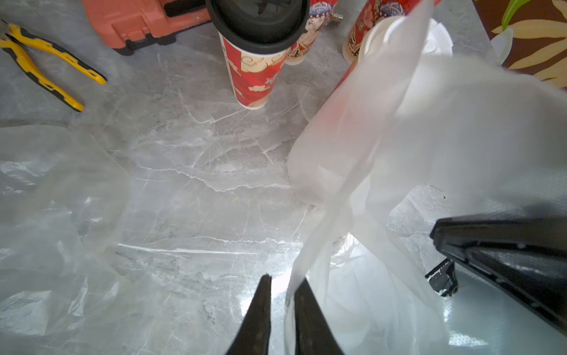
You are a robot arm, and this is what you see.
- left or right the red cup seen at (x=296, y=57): right
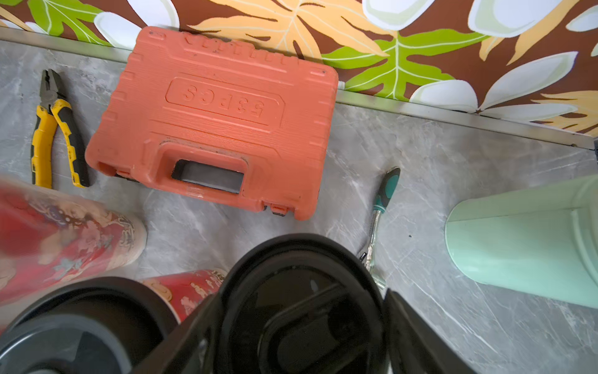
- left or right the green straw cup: right
